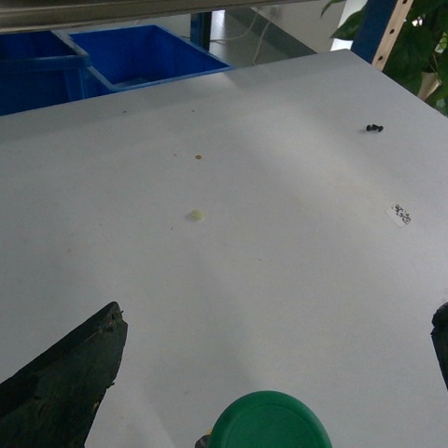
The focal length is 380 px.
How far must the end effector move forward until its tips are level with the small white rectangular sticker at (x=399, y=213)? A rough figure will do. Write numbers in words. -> twenty-five centimetres
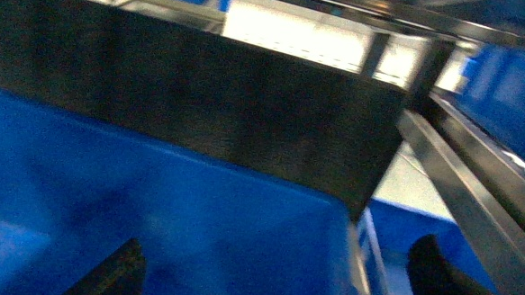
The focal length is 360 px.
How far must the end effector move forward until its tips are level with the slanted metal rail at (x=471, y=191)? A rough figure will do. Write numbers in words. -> twenty-four centimetres
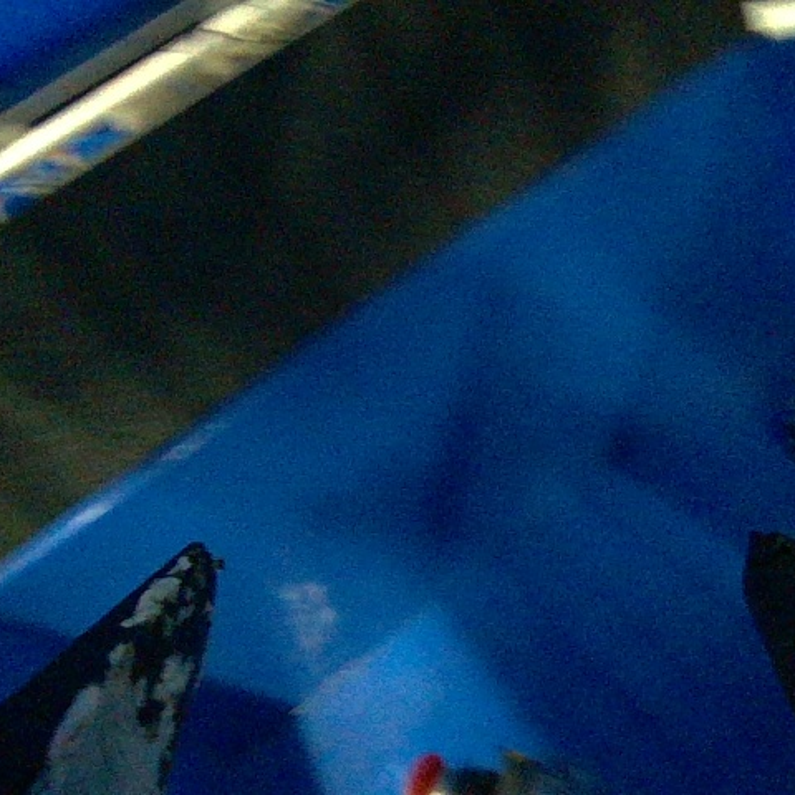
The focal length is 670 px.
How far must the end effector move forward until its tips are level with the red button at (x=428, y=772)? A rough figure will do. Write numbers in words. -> eight centimetres
